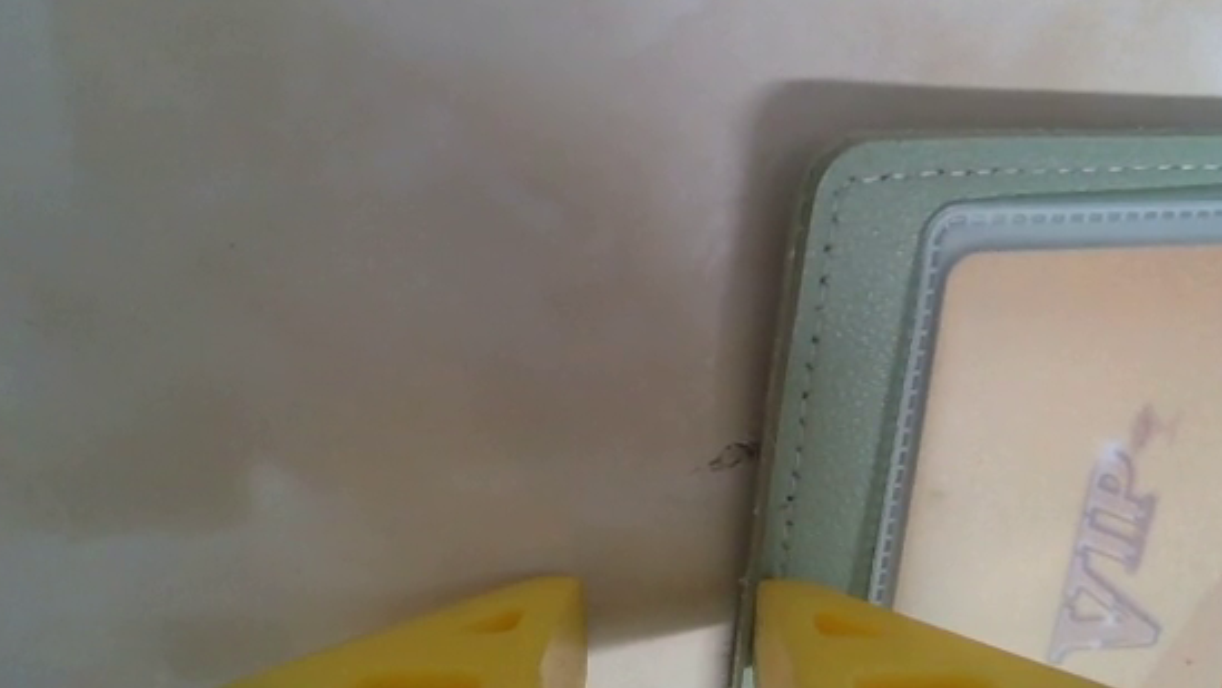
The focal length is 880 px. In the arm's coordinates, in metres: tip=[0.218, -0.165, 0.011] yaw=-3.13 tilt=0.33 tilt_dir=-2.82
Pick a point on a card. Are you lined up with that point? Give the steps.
Card: pixel (1134, 408)
Going straight down, the gripper lands at: (664, 608)
Error right in the picture ≈ 0.056 m
Error up in the picture ≈ 0.017 m
Picture right, in the arm's axes = (cos(yaw), sin(yaw)) = (cos(-3.13), sin(-3.13)) = (-1.000, -0.012)
Picture up, in the arm's axes = (-sin(yaw), cos(yaw)) = (0.012, -1.000)
Move = error right × picture right + error up × picture up = 0.056 × (-1.000, -0.012) + 0.017 × (0.012, -1.000) = (-0.056, -0.018) m
New position = tip + move = (0.218, -0.165) + (-0.056, -0.018) = (0.162, -0.183) m
Length of the move = √((-0.056)² + (-0.018)²) = 0.059 m
Lined up (within 0.02 m)? 0.059 ≥ 0.02, so no
